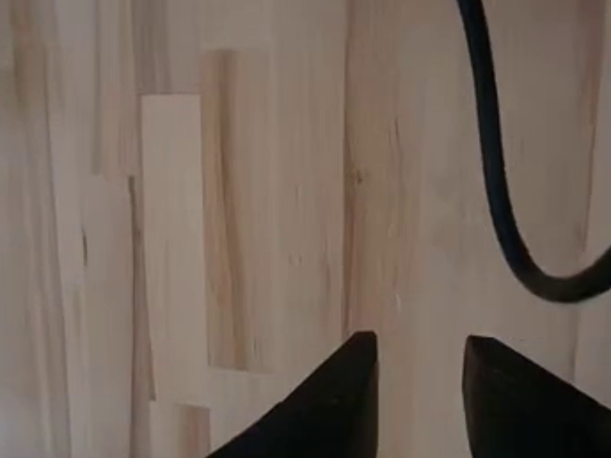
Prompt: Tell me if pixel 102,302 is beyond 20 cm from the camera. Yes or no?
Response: yes

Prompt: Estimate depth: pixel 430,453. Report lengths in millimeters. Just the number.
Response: 341

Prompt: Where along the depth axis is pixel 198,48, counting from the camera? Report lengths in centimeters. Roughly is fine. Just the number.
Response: 37

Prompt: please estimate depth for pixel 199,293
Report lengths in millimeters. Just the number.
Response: 385

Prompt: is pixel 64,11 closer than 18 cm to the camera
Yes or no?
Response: no

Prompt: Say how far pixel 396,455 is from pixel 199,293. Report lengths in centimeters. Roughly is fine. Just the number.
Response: 16

